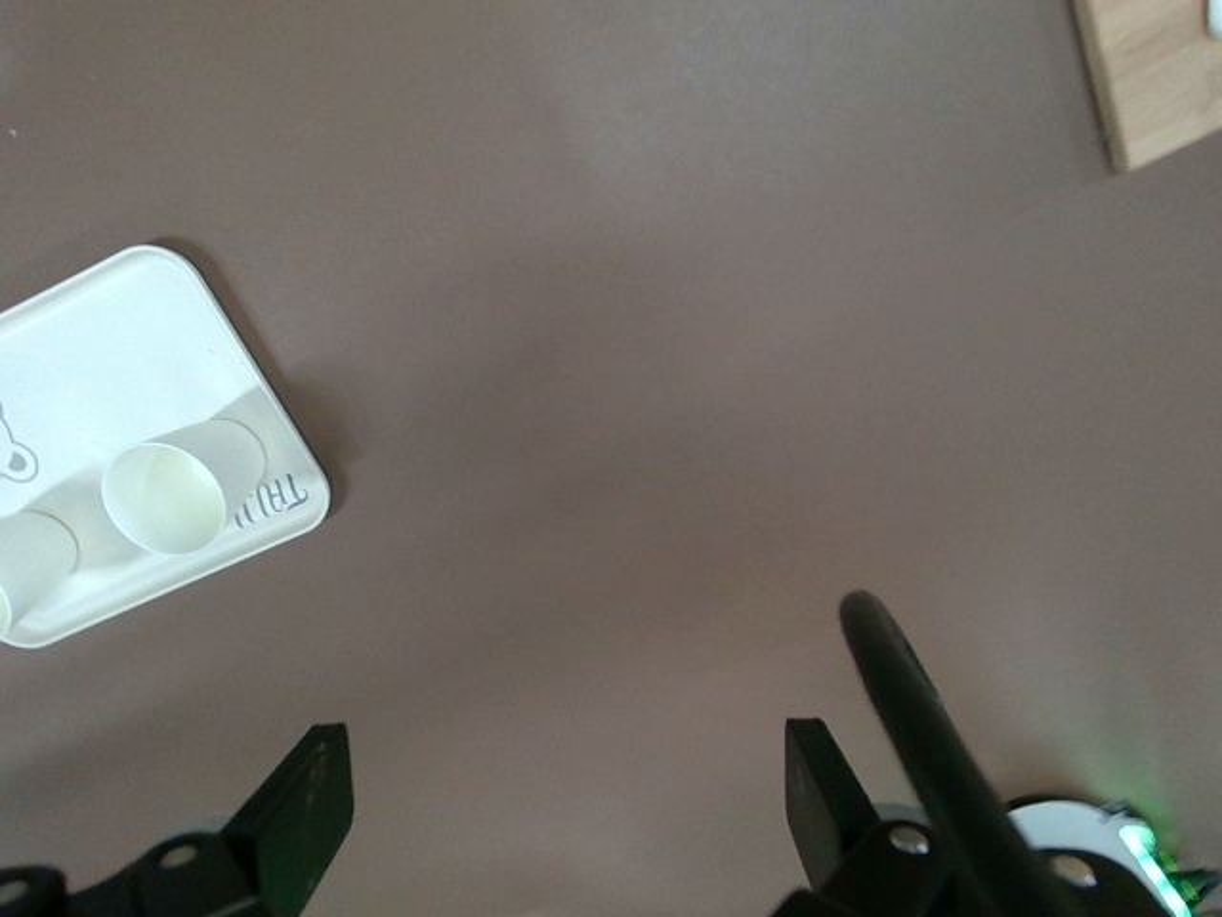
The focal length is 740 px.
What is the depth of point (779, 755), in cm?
63.3
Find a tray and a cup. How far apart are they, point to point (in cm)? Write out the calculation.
Tray: pixel (115, 344), depth ≈ 50.1 cm
Cup: pixel (168, 490), depth ≈ 49.9 cm
Difference in the image plane ≈ 10.6 cm
Depth difference = 50.1 − 49.9 = 0.2 cm
Straight-line distance = √(difference in the image plane² + depth difference²) = √(10.6² + 0.2²) = 10.6 cm
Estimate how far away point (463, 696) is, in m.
0.609
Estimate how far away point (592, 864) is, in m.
0.678
